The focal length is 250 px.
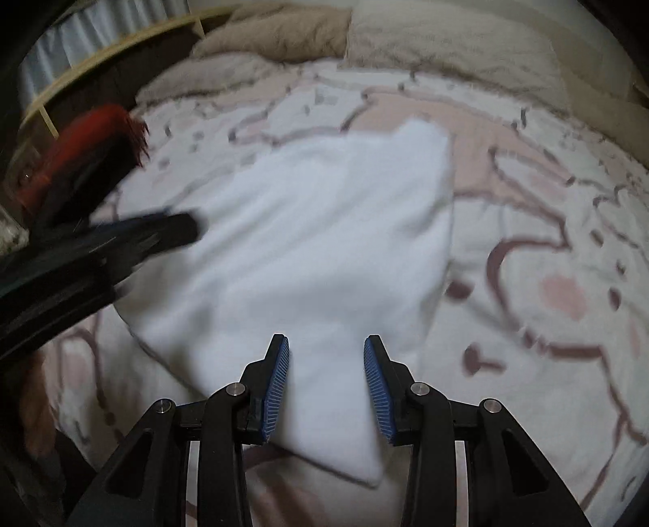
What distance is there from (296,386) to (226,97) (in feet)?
2.382

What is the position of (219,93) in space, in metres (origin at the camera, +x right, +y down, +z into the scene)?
(-0.304, -0.522, 0.513)

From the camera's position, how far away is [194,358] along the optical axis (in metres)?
0.158

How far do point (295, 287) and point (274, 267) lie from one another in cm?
2.5

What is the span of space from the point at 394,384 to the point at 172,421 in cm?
7.9

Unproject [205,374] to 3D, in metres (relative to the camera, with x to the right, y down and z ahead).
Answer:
(-0.086, 0.069, 0.152)

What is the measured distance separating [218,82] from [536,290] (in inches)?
32.38

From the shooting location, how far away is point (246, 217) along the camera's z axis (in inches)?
8.35

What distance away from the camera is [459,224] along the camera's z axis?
20.3 centimetres

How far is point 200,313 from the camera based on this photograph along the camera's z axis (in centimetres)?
17.6

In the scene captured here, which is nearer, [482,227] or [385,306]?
[385,306]

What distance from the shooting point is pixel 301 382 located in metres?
0.141

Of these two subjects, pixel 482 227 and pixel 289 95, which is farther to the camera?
pixel 289 95

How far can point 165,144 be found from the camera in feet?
1.382

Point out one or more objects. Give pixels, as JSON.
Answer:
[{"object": "pink-and-white patterned cover", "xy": [548, 251]}]

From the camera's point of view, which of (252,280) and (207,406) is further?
(252,280)

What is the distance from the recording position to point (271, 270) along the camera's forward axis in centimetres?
18.7

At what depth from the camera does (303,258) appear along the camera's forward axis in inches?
7.43
